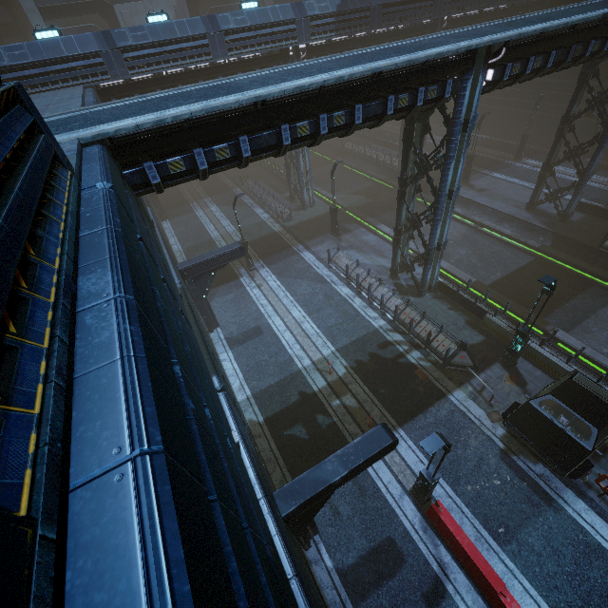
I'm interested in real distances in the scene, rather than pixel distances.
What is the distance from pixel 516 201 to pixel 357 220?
43.3 ft

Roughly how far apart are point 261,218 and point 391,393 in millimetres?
20767

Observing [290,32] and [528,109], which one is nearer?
[290,32]

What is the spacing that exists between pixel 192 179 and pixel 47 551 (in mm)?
9422

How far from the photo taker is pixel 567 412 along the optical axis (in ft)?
37.7

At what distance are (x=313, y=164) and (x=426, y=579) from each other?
4120cm

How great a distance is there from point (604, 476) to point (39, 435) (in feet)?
51.3

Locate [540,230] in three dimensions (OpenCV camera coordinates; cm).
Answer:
(1768, -551, 2277)

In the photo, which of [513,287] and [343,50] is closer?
[513,287]

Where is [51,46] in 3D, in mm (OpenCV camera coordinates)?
(-13009, -13303, 15680)

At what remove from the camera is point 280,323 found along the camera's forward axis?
1867cm

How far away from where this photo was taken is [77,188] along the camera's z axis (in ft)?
14.7

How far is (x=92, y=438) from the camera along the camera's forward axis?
167 centimetres

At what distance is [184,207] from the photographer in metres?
32.7

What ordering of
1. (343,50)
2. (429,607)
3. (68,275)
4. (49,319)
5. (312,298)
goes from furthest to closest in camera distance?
(343,50)
(312,298)
(429,607)
(68,275)
(49,319)

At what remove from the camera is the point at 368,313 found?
60.4 ft

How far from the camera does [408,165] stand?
15703 mm

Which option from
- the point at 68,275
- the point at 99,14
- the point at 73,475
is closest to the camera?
the point at 73,475

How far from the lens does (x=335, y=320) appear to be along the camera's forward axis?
720 inches

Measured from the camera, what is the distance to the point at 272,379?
51.9 feet

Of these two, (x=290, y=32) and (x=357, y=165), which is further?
(x=357, y=165)

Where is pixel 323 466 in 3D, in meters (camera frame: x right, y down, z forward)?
(0.51, 4.24, 7.91)

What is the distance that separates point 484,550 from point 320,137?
14645 mm
